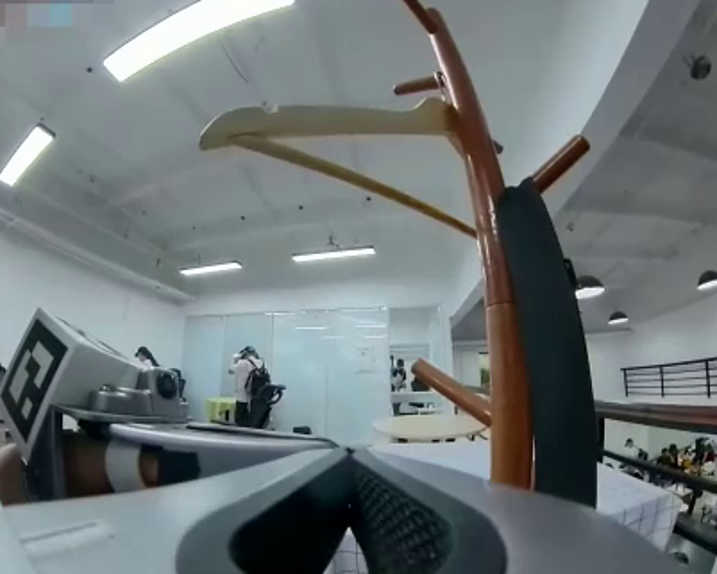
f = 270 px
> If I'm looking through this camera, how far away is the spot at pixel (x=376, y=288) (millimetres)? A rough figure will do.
4607 mm
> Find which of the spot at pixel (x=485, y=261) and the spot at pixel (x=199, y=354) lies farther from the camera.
the spot at pixel (x=199, y=354)
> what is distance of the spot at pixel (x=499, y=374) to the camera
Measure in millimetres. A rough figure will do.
177 mm
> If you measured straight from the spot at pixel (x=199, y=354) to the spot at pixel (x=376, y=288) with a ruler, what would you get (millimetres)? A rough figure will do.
3768 mm
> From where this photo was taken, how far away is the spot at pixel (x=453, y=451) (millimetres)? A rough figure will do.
1225 mm
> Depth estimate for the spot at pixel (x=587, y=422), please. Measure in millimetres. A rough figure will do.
121 mm
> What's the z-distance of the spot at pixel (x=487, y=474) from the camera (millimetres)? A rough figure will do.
866 mm
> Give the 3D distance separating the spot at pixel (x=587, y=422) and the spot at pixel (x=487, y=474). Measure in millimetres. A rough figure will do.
1069 mm
